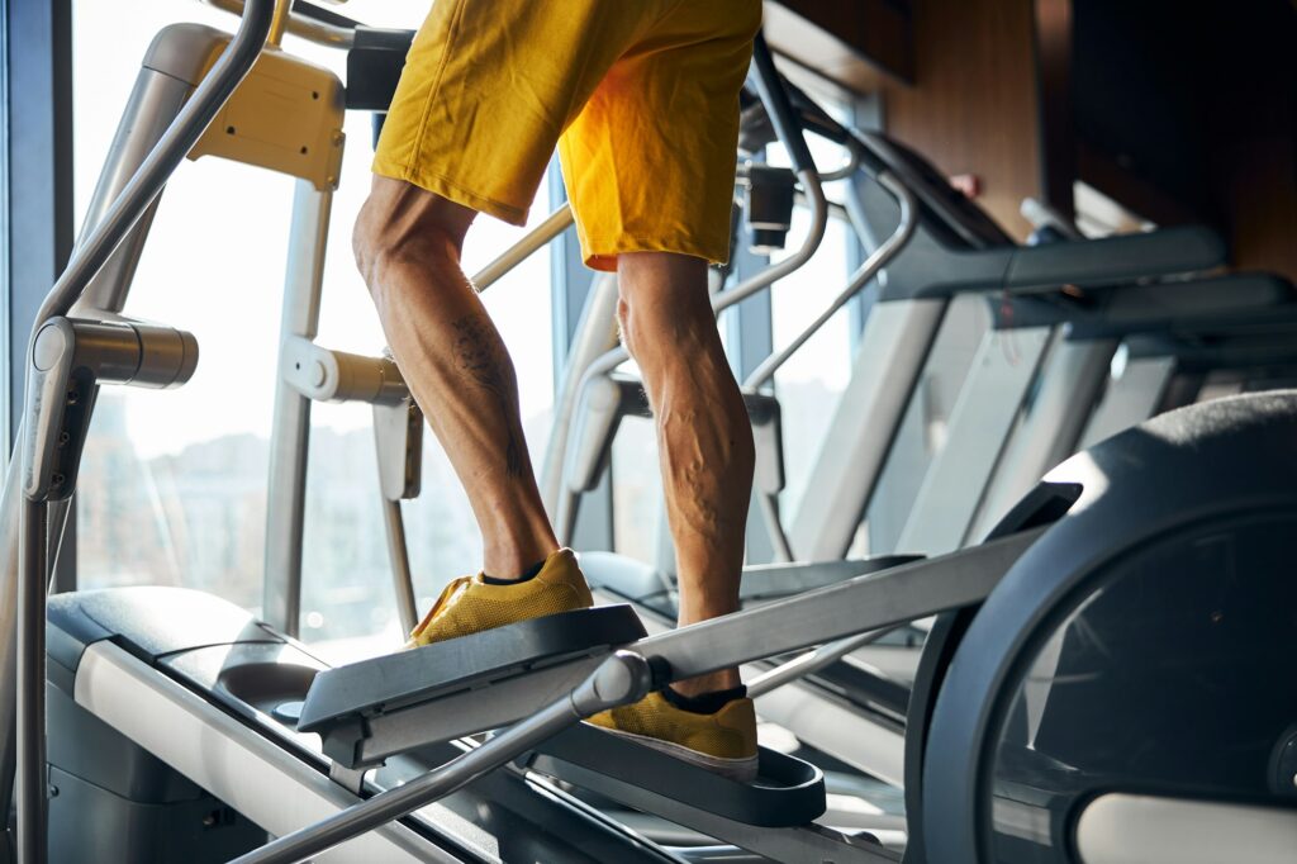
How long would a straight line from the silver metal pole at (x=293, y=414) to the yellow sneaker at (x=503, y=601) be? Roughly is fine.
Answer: 0.6 meters.
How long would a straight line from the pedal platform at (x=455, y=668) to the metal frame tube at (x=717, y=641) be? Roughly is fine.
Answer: 0.3 meters.
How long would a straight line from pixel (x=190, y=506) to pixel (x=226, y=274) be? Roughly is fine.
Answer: 0.4 meters.
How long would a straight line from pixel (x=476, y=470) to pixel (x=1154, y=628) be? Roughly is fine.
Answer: 0.7 meters.
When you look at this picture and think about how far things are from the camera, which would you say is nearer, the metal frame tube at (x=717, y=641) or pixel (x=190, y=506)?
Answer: The metal frame tube at (x=717, y=641).
